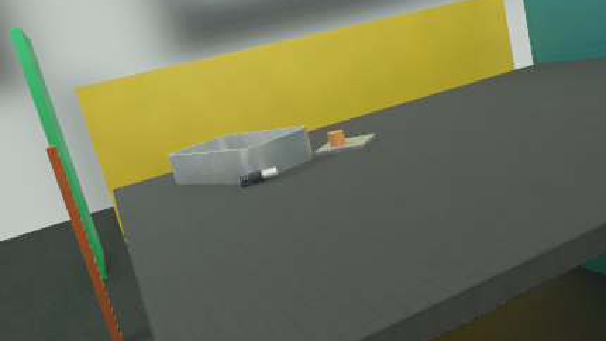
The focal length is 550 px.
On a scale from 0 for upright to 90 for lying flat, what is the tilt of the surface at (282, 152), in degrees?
~0 degrees
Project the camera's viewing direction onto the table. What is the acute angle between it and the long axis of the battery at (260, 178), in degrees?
~82 degrees
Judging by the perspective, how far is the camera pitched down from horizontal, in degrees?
~11 degrees
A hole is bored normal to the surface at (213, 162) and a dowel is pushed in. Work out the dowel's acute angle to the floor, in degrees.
~0 degrees
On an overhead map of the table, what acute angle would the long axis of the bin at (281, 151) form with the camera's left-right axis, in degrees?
~45 degrees
